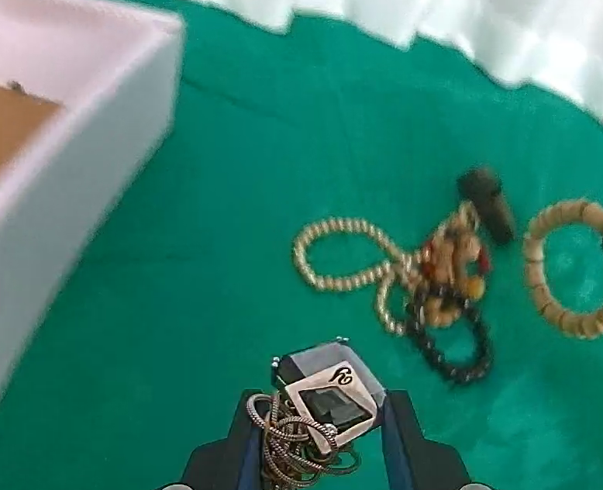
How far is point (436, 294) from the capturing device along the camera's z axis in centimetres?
33.2

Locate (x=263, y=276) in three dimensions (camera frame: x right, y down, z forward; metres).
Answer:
(-0.026, 0.021, 0.321)

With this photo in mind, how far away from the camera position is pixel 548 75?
65.2 centimetres

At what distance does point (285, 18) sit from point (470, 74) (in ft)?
0.87

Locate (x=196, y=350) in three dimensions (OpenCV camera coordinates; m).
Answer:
(-0.063, 0.062, 0.276)

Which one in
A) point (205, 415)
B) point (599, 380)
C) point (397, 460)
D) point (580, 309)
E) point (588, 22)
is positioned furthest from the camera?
point (588, 22)

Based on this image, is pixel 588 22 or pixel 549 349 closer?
pixel 549 349

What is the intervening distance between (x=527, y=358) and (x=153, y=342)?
273 millimetres

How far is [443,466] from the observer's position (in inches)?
3.34

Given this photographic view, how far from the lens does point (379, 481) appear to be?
0.25 metres

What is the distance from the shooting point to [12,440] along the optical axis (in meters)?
0.21

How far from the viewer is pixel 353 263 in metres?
0.35

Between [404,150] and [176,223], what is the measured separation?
23.6 cm

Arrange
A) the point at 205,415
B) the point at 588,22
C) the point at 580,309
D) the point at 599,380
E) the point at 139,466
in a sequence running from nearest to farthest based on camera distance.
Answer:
1. the point at 139,466
2. the point at 205,415
3. the point at 599,380
4. the point at 580,309
5. the point at 588,22

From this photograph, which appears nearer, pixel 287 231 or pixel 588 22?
pixel 287 231

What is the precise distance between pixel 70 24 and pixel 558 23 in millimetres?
624

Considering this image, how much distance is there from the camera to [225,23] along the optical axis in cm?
51.8

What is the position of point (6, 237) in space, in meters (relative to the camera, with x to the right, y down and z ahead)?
(-0.137, -0.006, 0.192)

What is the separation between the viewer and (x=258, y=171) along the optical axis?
1.249 ft

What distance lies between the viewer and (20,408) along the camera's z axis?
0.731ft

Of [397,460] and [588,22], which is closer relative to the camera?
[397,460]

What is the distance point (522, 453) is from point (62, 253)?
328 millimetres

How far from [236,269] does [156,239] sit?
59mm
